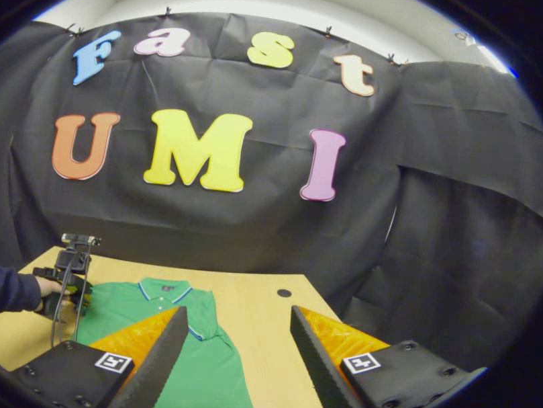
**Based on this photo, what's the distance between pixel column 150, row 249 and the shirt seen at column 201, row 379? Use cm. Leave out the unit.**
58.1

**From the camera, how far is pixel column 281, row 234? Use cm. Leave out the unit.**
82.5

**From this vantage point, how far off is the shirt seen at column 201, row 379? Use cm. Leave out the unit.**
27.4

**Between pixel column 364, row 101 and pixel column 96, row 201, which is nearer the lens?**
pixel column 96, row 201

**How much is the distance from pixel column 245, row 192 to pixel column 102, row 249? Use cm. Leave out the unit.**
62.9

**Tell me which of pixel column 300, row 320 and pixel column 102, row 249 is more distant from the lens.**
pixel column 102, row 249

